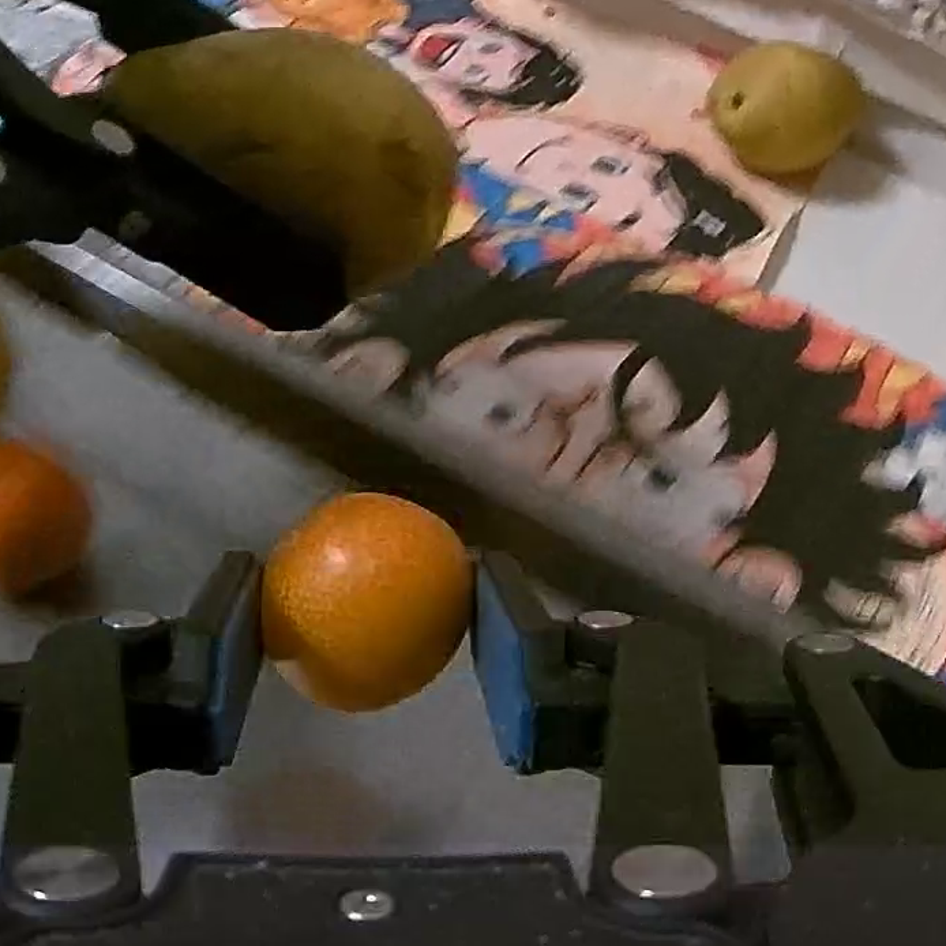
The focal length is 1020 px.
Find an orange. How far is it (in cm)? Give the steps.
Location: (367, 585)
Edge pixels: (289, 677), (443, 522)
Size in pixels = sqrt((443 - 289)**2 + (677 - 522)**2) = 218 px
Actual size ~ 3.1 cm
Distance = focal length * actual size / size in pixels = 1020 * 3.1 / 218 = 14.5 cm
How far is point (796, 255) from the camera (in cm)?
35.2
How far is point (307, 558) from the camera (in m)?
0.141
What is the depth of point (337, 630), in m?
0.136
